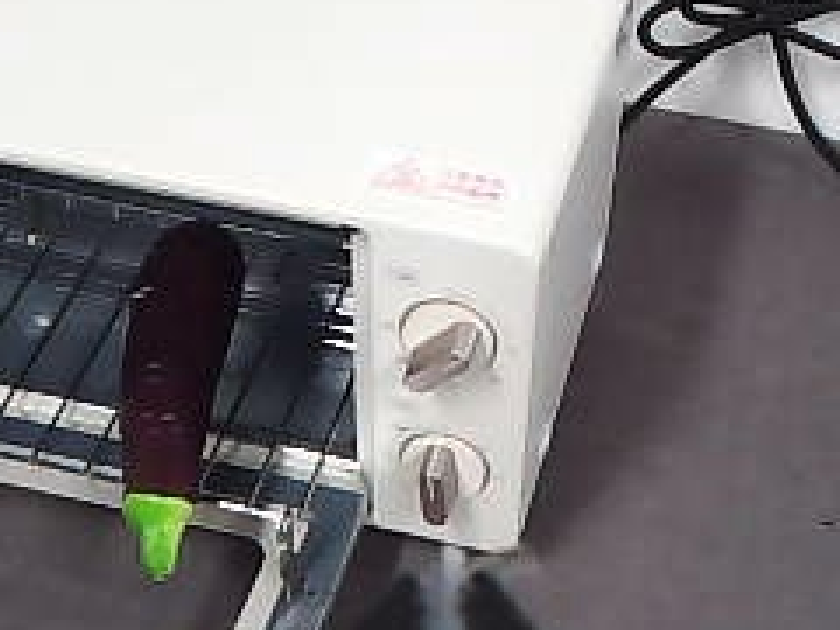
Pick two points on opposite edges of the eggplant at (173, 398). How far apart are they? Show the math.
Physical size ≈ 3.7 cm
Edge pixels: (121, 386), (213, 407)
Apparent size = √((213 − 121)² + (407 − 386)²) = 94 px
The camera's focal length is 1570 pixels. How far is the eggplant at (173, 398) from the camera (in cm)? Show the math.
Distance = focal length × physical size ÷ apparent size = 1570 × 3.7 ÷ 94 = 61.8 cm
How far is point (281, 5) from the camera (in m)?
0.654
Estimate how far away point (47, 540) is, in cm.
70.4
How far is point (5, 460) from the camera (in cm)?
69.7
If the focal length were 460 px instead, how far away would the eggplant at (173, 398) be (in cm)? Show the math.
Distance = focal length × physical size ÷ apparent size = 460 × 3.7 ÷ 94 = 18.1 cm
